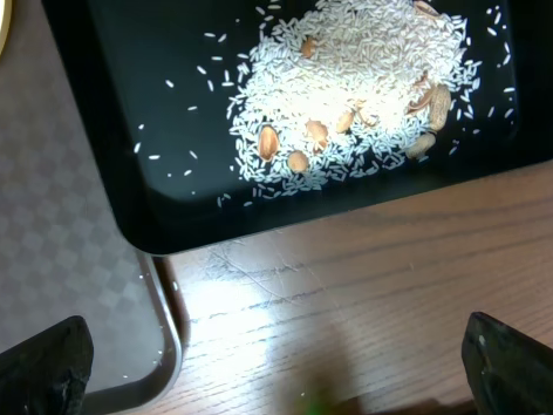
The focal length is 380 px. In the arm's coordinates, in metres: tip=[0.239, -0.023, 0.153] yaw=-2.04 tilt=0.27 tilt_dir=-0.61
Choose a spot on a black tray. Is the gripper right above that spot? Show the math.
Black tray: at (134, 45)
Going straight down, the gripper lands at: (261, 231)
Gap right in the picture ≈ -0.078 m
Gap up in the picture ≈ 0.110 m
Picture right, in the arm's axes = (cos(yaw), sin(yaw)) = (cos(-2.04), sin(-2.04)) = (-0.452, -0.892)
Picture up, in the arm's axes = (-sin(yaw), cos(yaw)) = (0.892, -0.452)
Move = gap right · picture right + gap up · picture up = -0.078 · (-0.452, -0.892) + 0.110 · (0.892, -0.452) = (0.133, 0.020) m
Target = tip + move = (0.239, -0.023) + (0.133, 0.020) = (0.372, -0.003) m
Distance to move = √(0.133² + 0.020²) = 0.134 m
Lined up (within 0.02 m)? 0.134 ≥ 0.02, so no
